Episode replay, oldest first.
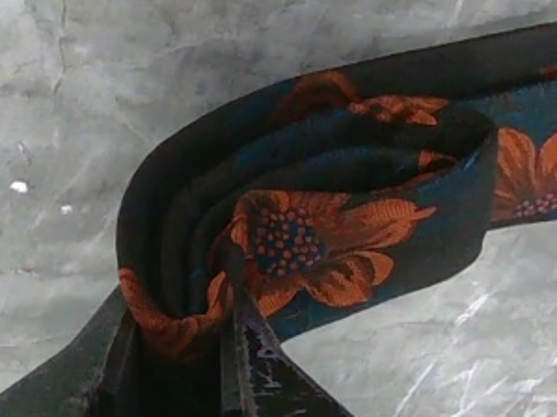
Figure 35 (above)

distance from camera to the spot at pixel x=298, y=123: 16cm
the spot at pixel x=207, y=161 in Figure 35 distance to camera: 15cm
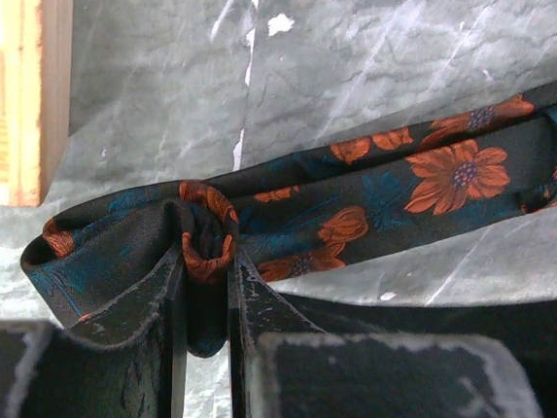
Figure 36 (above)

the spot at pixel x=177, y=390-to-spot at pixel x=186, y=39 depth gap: 4cm
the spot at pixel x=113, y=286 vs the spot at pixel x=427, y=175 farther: The spot at pixel x=427, y=175
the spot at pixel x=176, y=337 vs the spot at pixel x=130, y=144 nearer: The spot at pixel x=176, y=337
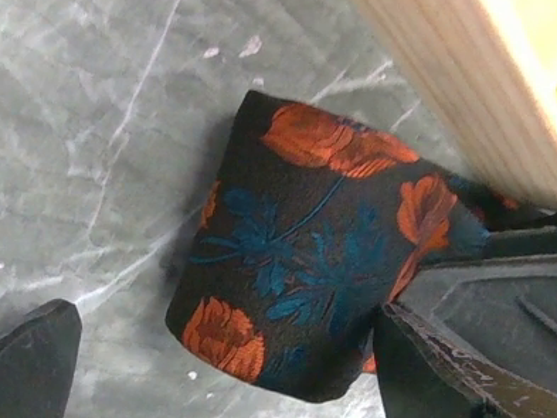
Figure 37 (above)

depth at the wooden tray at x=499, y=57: 17cm
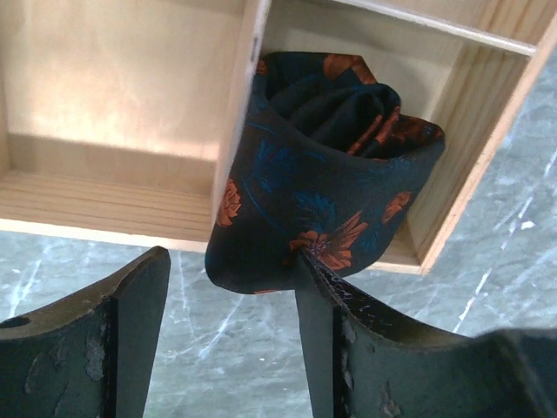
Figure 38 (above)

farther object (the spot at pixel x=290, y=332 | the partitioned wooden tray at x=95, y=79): The spot at pixel x=290, y=332
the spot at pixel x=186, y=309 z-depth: 25cm
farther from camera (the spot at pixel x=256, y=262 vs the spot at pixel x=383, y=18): The spot at pixel x=383, y=18
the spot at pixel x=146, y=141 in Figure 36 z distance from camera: 14cm
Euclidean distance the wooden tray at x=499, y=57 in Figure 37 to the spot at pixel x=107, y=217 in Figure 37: 11cm
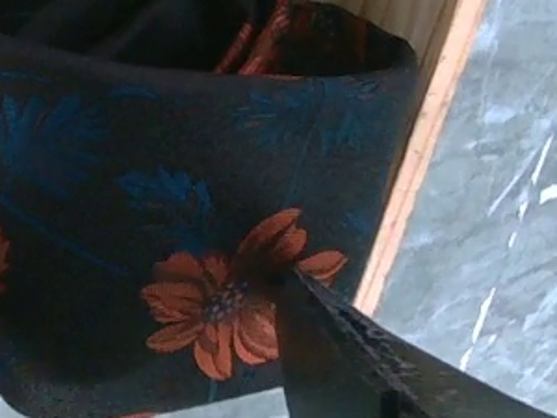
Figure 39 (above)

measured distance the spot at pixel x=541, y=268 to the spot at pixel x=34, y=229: 22cm
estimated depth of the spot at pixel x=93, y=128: 11cm
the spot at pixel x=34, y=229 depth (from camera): 12cm
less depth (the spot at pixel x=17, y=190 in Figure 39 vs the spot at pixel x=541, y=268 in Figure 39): The spot at pixel x=17, y=190 in Figure 39
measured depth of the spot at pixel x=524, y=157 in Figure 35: 18cm
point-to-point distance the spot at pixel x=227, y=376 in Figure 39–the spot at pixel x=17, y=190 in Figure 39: 6cm
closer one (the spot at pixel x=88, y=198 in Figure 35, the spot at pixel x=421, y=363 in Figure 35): The spot at pixel x=88, y=198 in Figure 35
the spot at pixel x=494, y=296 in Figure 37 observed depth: 18cm
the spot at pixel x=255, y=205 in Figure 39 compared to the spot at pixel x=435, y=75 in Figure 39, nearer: The spot at pixel x=255, y=205 in Figure 39
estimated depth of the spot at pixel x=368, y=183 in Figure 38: 14cm
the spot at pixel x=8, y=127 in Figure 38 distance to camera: 17cm
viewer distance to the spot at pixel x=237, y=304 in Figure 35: 13cm
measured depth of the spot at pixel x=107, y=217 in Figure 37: 16cm
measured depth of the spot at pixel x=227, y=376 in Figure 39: 15cm
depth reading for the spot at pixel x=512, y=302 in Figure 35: 22cm
